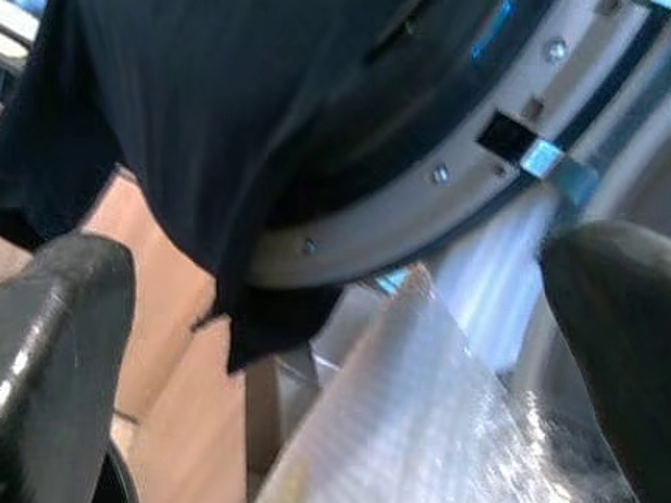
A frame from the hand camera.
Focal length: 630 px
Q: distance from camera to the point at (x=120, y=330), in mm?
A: 84 mm
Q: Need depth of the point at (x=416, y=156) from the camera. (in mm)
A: 331 mm
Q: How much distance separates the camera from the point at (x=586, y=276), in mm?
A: 94 mm
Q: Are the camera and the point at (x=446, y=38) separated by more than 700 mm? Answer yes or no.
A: No
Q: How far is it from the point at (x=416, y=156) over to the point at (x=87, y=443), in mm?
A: 277 mm
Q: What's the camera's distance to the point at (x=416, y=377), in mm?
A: 311 mm
